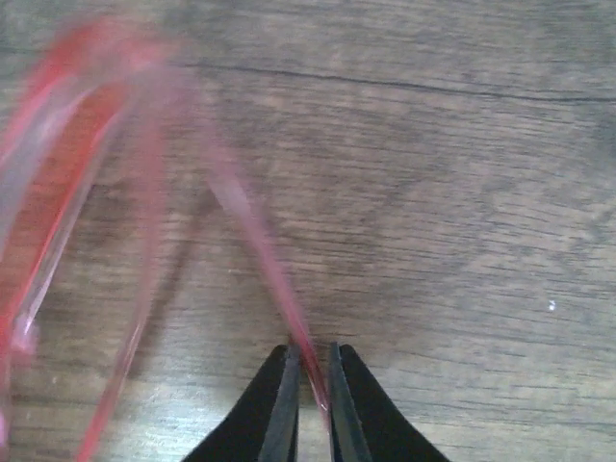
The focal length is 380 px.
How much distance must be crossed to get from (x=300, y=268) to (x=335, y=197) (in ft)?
0.065

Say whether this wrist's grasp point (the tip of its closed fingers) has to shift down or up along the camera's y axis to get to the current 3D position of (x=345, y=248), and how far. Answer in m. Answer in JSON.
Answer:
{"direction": "up", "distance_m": 0.030}

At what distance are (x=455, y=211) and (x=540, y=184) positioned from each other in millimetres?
23

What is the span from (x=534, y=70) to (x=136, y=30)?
9.8 centimetres

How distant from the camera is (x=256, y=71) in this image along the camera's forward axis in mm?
91

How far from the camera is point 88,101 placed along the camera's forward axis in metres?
0.090

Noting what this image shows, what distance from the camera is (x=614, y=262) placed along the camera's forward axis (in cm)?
9.9

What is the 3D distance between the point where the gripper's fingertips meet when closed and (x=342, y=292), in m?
0.020

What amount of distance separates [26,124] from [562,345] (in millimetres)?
149

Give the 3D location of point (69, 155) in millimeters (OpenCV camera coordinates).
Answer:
(-58, -19, 92)

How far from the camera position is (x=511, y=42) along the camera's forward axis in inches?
3.60

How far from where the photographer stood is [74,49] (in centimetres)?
8.9

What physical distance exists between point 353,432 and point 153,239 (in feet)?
0.212

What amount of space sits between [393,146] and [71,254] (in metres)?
0.086

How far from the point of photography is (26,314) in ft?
0.314

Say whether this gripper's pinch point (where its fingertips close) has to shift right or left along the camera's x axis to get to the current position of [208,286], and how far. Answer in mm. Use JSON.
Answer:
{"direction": "left", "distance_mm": 27}

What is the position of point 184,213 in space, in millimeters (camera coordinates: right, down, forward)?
(-31, -4, 94)

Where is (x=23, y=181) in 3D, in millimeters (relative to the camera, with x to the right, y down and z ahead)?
(-70, -12, 92)

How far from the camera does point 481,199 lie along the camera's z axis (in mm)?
96

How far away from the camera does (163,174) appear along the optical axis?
9.3 centimetres

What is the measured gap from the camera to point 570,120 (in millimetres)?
94

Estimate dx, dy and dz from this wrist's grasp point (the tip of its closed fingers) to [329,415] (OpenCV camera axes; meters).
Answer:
(0.005, 0.015, 0.004)
